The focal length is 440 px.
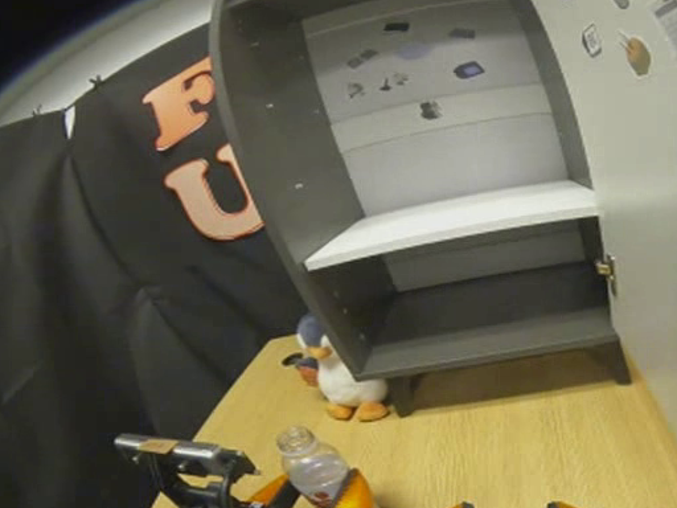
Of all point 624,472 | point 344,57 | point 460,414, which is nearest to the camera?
point 624,472

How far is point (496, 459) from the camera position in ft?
1.51

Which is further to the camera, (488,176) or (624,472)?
(488,176)

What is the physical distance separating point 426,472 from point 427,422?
0.12 m

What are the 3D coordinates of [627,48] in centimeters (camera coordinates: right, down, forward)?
(16.7, -17.6, 20.8)

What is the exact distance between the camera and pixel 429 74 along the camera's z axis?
72.7cm

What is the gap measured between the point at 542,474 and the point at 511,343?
0.23 meters

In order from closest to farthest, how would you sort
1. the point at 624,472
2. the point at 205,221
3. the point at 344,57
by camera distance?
the point at 624,472 < the point at 344,57 < the point at 205,221

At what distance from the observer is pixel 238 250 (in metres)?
1.18

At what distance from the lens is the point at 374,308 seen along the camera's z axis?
799 millimetres

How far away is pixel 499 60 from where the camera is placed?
68.2cm

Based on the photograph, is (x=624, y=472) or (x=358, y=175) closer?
(x=624, y=472)

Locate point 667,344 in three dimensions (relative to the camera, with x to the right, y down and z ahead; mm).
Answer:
(279, 79, 271)

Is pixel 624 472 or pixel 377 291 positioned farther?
pixel 377 291

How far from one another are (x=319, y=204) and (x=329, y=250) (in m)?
0.11

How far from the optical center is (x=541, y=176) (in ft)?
2.43

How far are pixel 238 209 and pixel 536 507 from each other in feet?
3.37

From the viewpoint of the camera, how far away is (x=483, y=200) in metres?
0.67

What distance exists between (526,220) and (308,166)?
0.38m

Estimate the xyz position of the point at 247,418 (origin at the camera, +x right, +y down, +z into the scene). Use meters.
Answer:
(-0.216, 0.372, 0.828)

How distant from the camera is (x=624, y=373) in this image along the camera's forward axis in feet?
1.59

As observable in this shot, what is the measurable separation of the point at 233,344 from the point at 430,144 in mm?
885

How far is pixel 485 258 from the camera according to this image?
0.86 m
